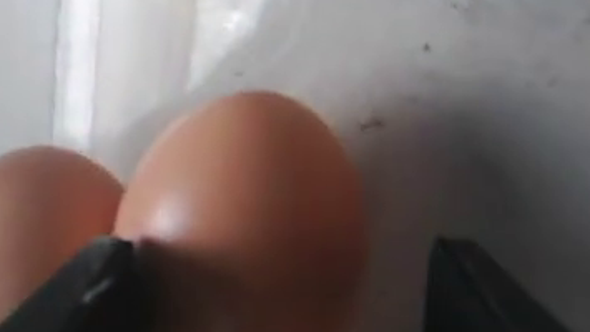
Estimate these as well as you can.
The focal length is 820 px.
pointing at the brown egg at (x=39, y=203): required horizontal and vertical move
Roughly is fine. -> Left 4cm, up 0cm.
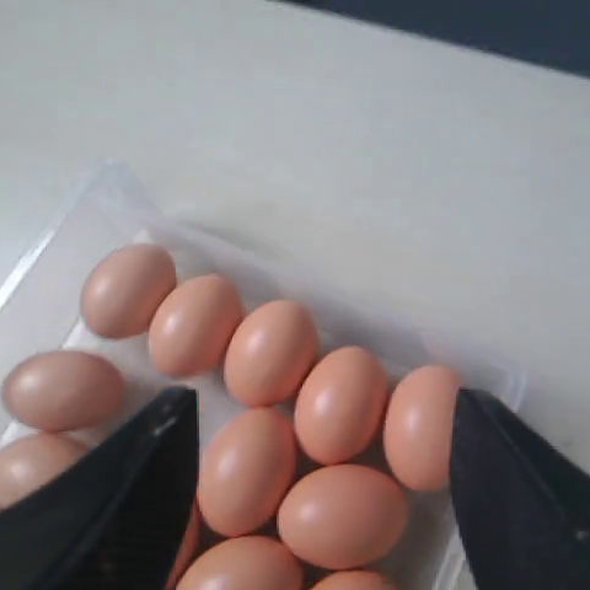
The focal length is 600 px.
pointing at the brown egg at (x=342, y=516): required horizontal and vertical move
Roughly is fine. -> Right 1cm, down 11cm.
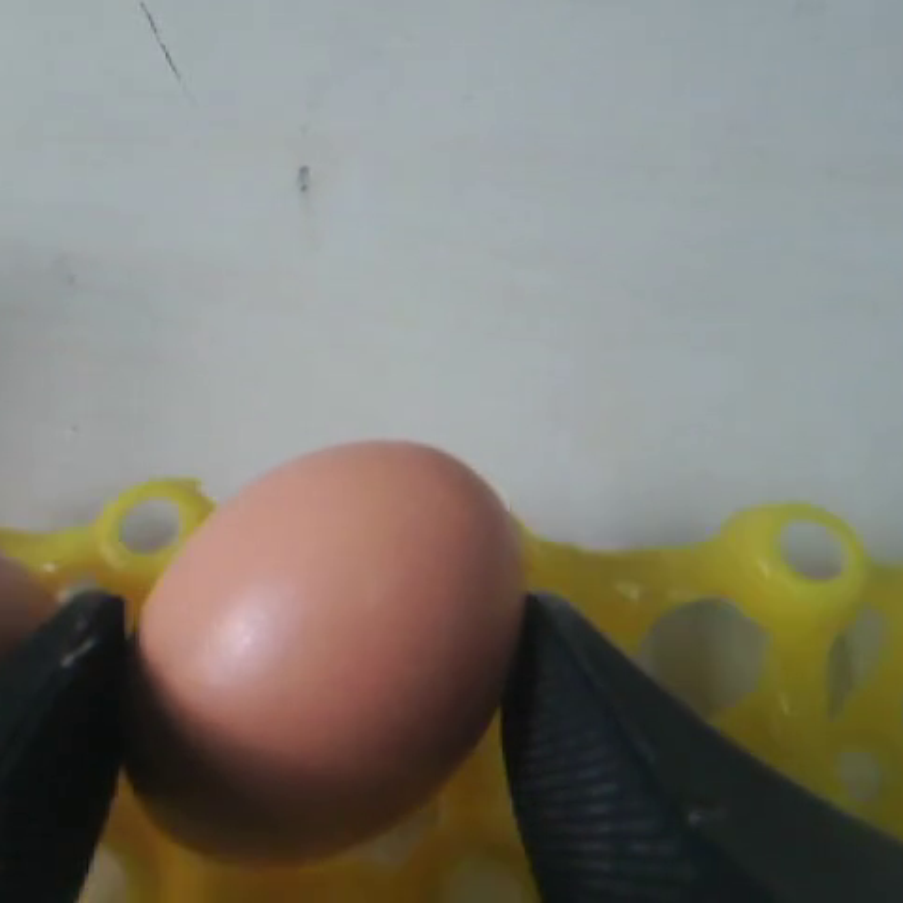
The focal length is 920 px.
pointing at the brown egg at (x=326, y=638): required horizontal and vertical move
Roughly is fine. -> Right 0cm, up 2cm.
